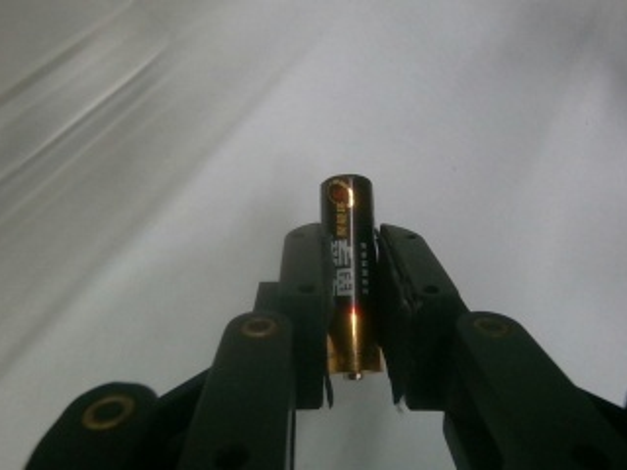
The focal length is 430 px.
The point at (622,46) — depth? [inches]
8.2 in
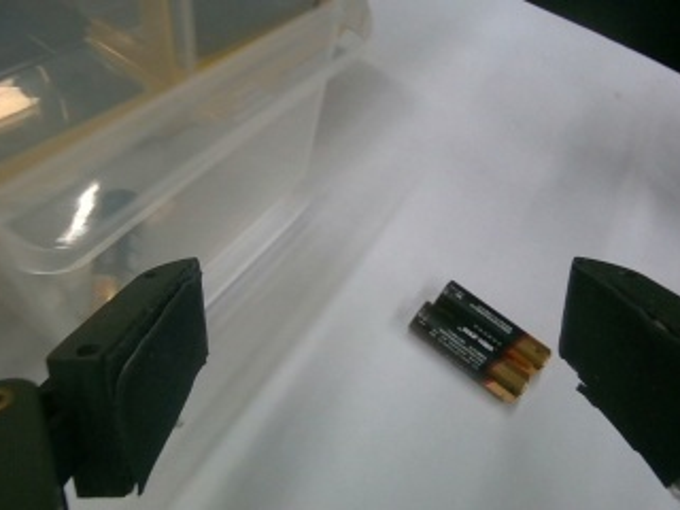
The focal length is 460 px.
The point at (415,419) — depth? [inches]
6.7 in
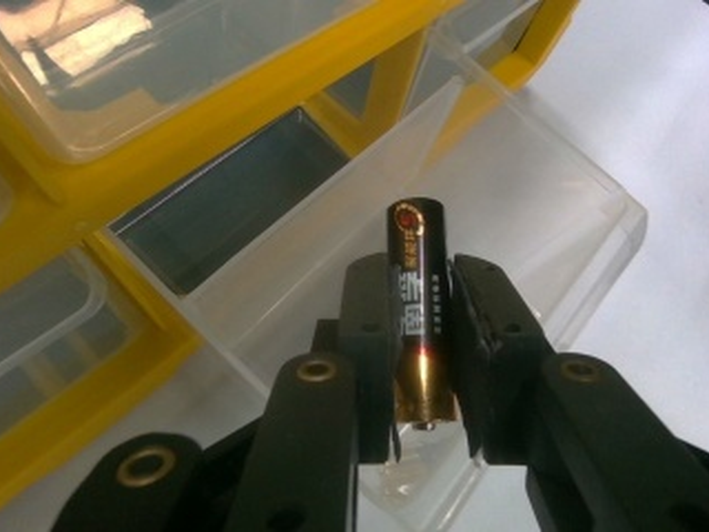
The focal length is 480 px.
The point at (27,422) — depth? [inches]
6.7 in
